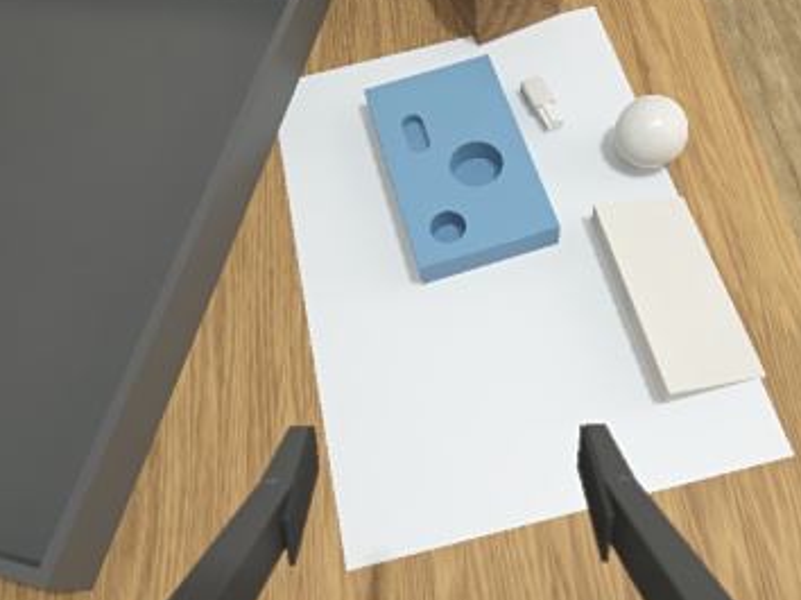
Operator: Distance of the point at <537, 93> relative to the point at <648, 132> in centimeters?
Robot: 8.4
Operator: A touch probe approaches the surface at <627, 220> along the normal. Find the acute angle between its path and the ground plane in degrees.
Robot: 70
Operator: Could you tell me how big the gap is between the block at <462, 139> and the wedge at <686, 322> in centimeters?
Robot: 2.3
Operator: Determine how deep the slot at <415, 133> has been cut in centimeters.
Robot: 0.8
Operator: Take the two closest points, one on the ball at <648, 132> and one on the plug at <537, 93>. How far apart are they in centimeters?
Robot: 3.5
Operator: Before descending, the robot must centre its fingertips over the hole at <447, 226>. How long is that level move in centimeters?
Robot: 17.2
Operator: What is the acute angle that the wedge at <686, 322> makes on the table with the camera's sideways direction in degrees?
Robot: 78
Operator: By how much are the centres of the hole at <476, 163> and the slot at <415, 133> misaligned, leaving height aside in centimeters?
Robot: 4.5
